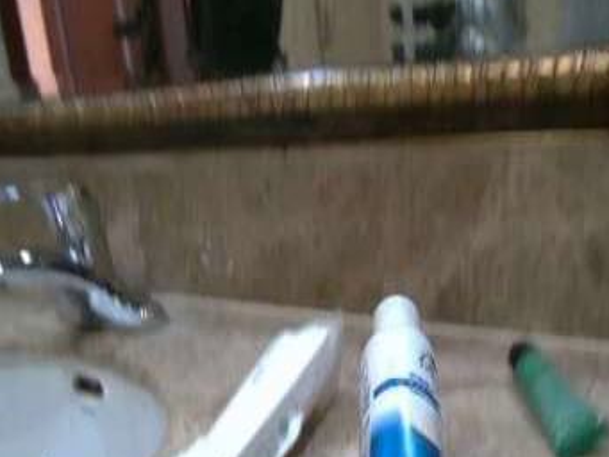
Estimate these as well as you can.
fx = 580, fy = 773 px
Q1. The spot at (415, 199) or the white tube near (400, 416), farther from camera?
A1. The spot at (415, 199).

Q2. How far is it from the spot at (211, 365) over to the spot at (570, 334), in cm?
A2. 31.8 centimeters.

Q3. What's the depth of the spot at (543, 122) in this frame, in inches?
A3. 17.8 inches.

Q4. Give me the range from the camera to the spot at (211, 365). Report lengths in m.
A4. 0.538 meters.

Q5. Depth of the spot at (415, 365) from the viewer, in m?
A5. 0.254 meters.

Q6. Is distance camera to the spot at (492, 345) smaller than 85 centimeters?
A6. Yes.

